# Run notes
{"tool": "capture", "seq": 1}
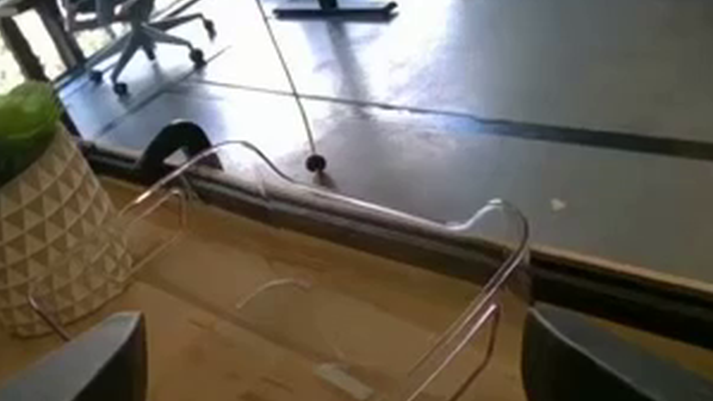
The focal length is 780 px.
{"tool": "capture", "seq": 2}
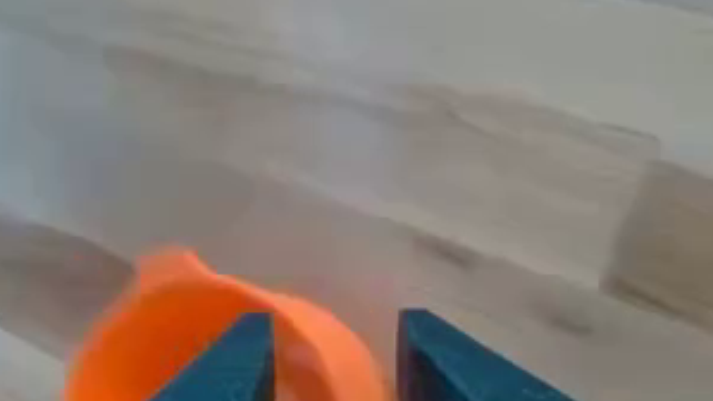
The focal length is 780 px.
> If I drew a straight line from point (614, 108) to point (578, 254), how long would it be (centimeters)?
About 4 centimetres, straight-line.
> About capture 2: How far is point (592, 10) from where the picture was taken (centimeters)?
Roughly 23 centimetres from the viewpoint.
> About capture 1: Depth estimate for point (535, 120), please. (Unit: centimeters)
Close to 237 centimetres.
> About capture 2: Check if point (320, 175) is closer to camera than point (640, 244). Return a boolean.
False
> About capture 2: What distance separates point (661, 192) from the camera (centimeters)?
21 centimetres from the camera.
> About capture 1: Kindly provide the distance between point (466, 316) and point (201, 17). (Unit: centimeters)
roughly 366 centimetres
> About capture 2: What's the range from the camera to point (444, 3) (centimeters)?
The depth is 24 centimetres.
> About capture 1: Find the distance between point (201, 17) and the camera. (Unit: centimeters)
Point (201, 17) sits about 388 centimetres away.
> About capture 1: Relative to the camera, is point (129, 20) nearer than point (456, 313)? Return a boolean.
False
